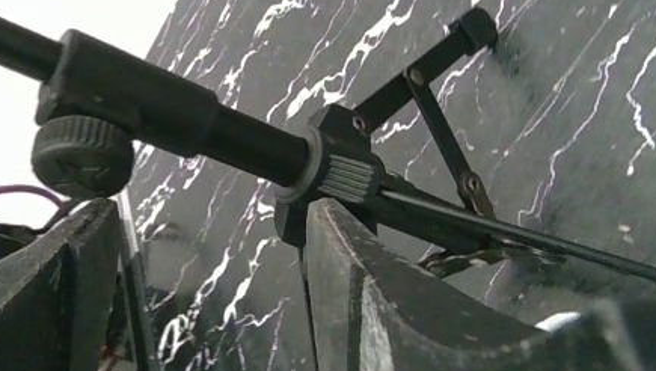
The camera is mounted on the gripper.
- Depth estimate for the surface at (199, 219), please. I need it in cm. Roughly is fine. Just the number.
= 44
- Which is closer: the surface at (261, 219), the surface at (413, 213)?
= surface at (413, 213)
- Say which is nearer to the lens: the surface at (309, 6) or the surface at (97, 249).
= surface at (97, 249)
